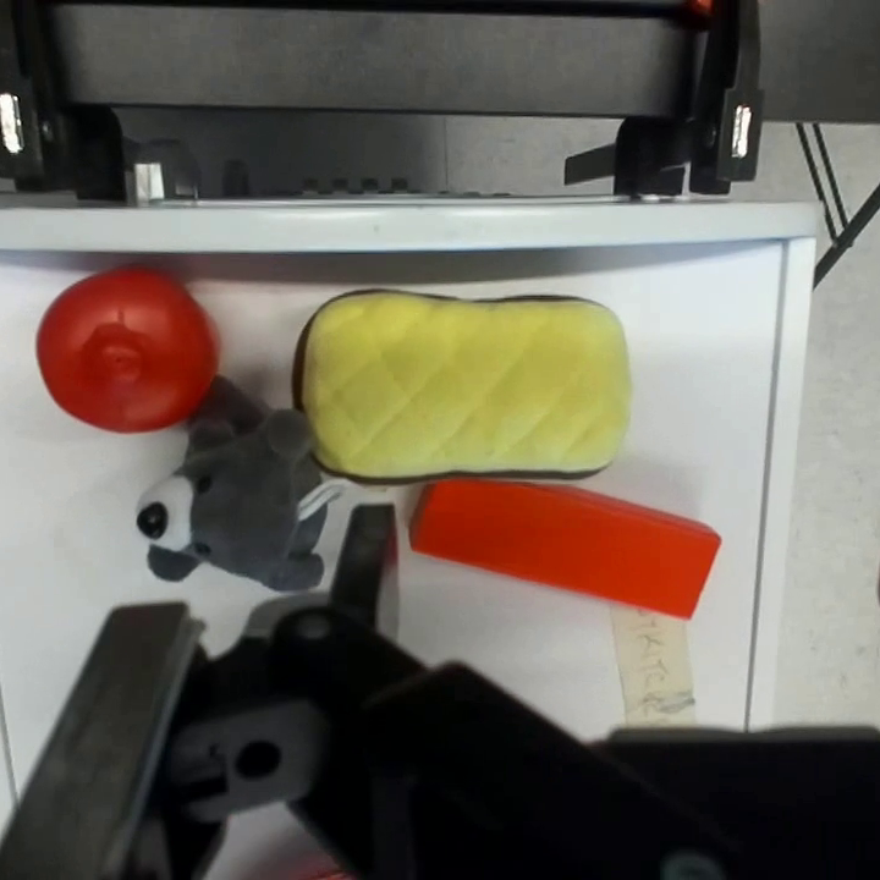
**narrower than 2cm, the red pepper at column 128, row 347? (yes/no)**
No

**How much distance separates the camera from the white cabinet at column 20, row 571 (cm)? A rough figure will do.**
26

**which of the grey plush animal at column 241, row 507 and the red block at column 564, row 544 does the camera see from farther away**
red block

